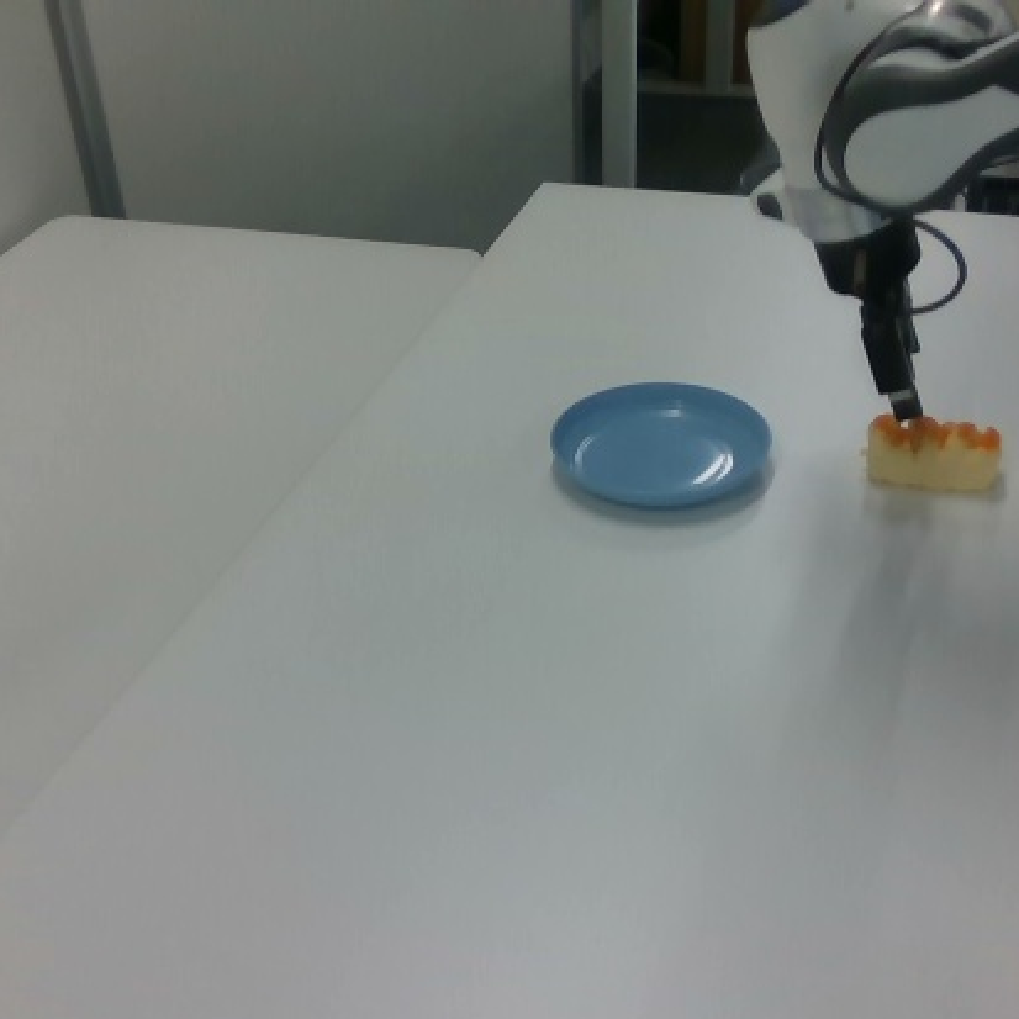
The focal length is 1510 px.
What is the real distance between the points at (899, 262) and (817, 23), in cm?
20.4
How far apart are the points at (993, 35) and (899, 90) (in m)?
0.109
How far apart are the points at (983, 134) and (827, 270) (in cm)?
23.3
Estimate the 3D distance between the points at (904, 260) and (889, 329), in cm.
5.5
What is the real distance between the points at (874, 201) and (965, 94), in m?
0.090
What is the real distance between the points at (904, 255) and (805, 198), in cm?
9.4
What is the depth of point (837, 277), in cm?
117.2
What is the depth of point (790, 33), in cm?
104.2
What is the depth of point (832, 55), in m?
1.048
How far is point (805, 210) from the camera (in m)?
1.137
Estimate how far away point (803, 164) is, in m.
1.108
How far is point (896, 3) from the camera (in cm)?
102.9
